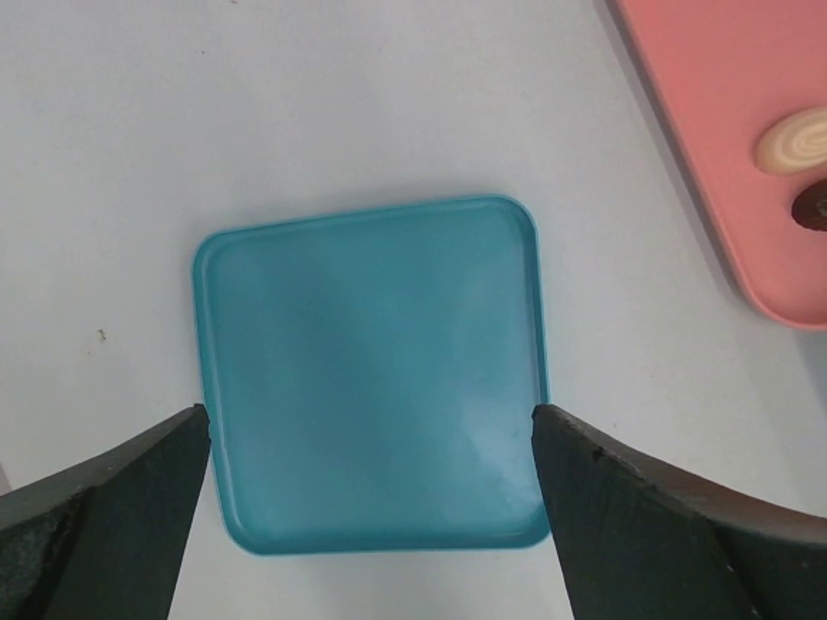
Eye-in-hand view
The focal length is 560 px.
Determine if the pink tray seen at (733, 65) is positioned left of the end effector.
No
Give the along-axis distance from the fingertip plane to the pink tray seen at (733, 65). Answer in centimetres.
Approximately 18.4 cm
